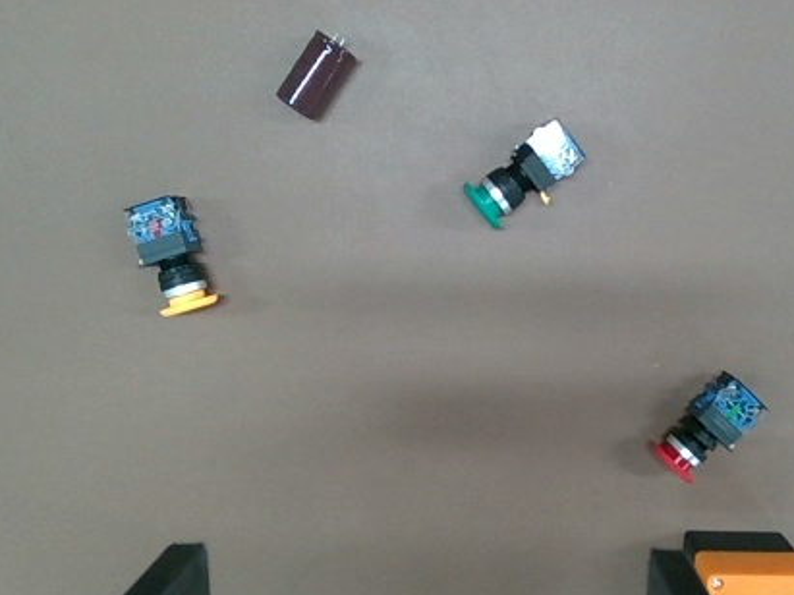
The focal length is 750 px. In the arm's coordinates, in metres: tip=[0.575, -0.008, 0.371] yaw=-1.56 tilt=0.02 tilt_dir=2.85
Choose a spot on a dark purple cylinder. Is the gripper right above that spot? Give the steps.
Dark purple cylinder: at (321, 68)
Where the gripper would land: (467, 304)
Gap right in the image ≈ -0.091 m
Gap up in the image ≈ 0.160 m
Image right, in the arm's axes = (cos(yaw), sin(yaw)) = (cos(-1.56), sin(-1.56)) = (0.011, -1.000)
Image up, in the arm's axes = (-sin(yaw), cos(yaw)) = (1.000, 0.011)
Move = gap right * image right + gap up * image up = -0.091 * (0.011, -1.000) + 0.160 * (1.000, 0.011) = (0.159, 0.093) m
Target = tip + move = (0.575, -0.008) + (0.159, 0.093) = (0.734, 0.085) m
Distance to move = sqrt(0.159^2 + 0.093^2) = 0.184 m
Lined up (within 0.02 m)? 0.184 >= 0.02, so no
